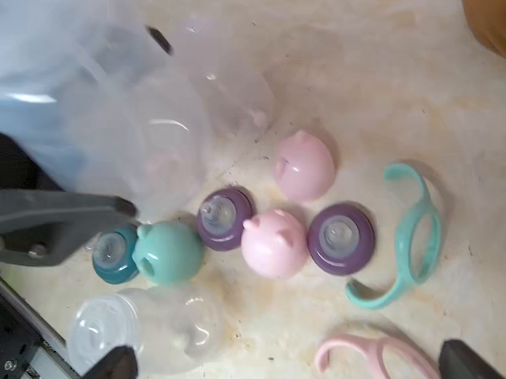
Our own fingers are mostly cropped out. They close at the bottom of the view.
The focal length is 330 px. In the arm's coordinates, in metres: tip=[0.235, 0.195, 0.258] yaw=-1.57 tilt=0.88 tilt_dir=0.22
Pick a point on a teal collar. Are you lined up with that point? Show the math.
Teal collar: pixel (112, 253)
Spot straight below the gripper: (349, 345)
Offset right in the image ≈ -0.266 m
Offset up in the image ≈ 0.085 m
Image right, in the arm's axes = (cos(yaw), sin(yaw)) = (cos(-1.57), sin(-1.57)) = (0.001, -1.000)
Image up, in the arm's axes = (-sin(yaw), cos(yaw)) = (1.000, 0.001)
Move = offset right × image right + offset up × image up = -0.266 × (0.001, -1.000) + 0.085 × (1.000, 0.001) = (0.085, 0.266) m
Target = tip + move = (0.235, 0.195) + (0.085, 0.266) = (0.320, 0.461) m
Length of the move = √(0.085² + 0.266²) = 0.279 m
Lined up (within 0.02 m)? 0.279 ≥ 0.02, so no
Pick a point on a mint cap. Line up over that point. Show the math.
Mint cap: pixel (167, 253)
Spot straight below the gripper: (349, 345)
Offset right in the image ≈ -0.181 m
Offset up in the image ≈ 0.078 m
Image right, in the arm's axes = (cos(yaw), sin(yaw)) = (cos(-1.57), sin(-1.57)) = (0.001, -1.000)
Image up, in the arm's axes = (-sin(yaw), cos(yaw)) = (1.000, 0.001)
Move = offset right × image right + offset up × image up = -0.181 × (0.001, -1.000) + 0.078 × (1.000, 0.001) = (0.078, 0.181) m
Target = tip + move = (0.235, 0.195) + (0.078, 0.181) = (0.313, 0.376) m
Length of the move = √(0.078² + 0.181²) = 0.197 m
Already lined up (within 0.02 m)? 0.197 ≥ 0.02, so no
